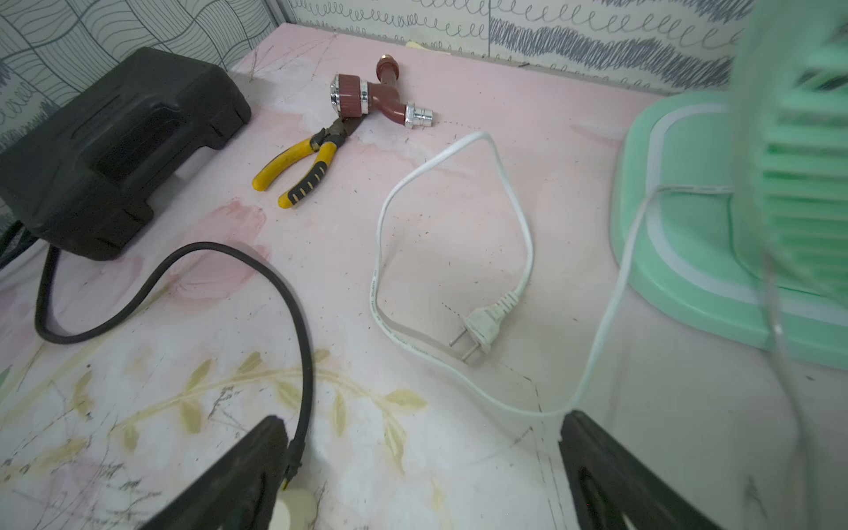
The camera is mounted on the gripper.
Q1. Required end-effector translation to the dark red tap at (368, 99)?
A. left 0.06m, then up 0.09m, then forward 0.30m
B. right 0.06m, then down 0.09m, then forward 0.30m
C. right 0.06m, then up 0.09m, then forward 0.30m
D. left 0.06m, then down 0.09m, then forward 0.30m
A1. A.

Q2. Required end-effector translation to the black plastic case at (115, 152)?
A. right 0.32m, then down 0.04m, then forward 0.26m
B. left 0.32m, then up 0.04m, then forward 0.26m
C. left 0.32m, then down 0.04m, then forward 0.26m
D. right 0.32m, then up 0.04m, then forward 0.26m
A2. B.

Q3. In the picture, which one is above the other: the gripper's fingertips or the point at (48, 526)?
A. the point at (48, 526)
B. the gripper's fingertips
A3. B.

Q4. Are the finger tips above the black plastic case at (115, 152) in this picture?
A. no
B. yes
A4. A.

